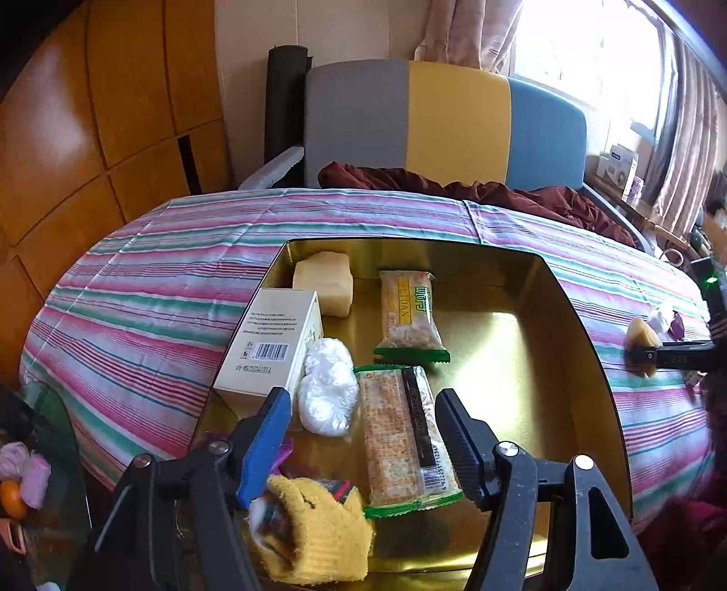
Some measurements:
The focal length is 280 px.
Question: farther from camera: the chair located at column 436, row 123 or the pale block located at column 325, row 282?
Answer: chair

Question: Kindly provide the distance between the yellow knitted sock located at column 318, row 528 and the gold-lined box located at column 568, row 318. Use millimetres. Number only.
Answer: 245

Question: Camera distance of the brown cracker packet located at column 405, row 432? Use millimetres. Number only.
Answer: 162

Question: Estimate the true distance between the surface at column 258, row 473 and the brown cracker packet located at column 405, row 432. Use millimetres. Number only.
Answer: 109

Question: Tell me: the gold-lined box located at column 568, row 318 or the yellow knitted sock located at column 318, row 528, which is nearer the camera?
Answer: yellow knitted sock

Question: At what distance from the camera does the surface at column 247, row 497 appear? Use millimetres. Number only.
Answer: 62

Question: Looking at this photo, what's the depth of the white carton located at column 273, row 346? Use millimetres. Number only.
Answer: 177

